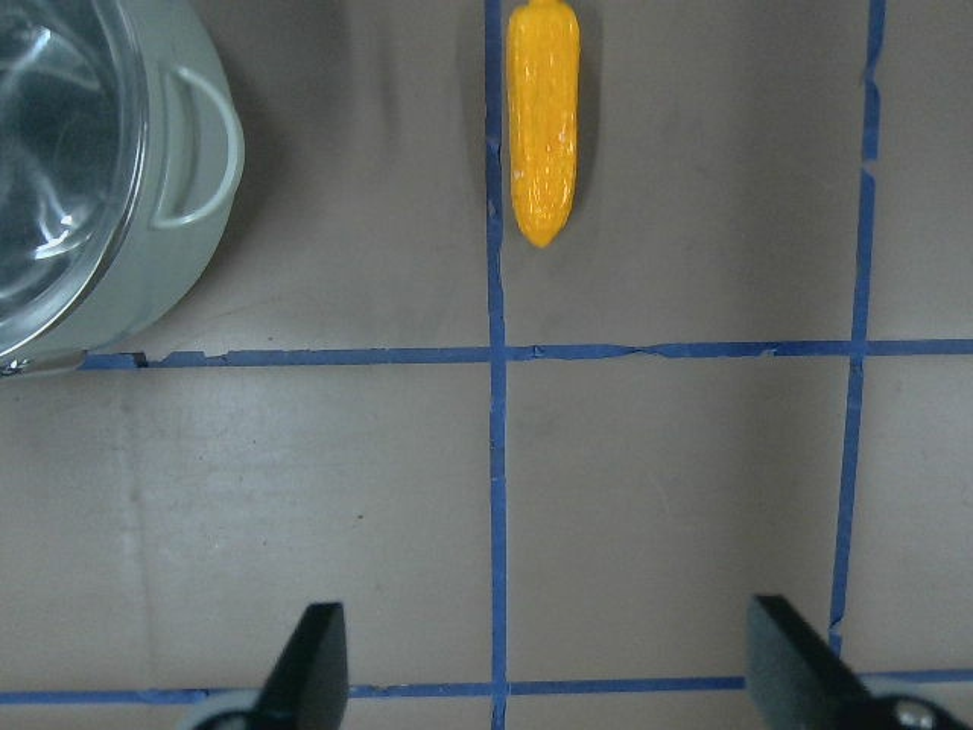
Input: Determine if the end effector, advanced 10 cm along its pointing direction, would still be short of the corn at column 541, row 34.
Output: yep
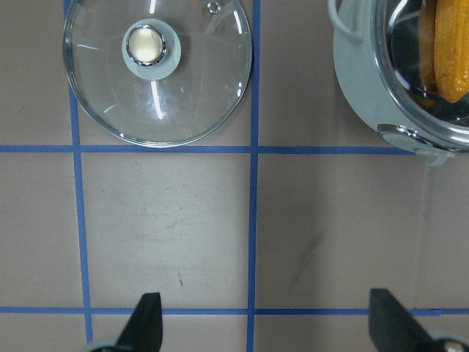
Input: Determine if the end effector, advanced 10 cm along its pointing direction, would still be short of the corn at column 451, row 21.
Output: yep
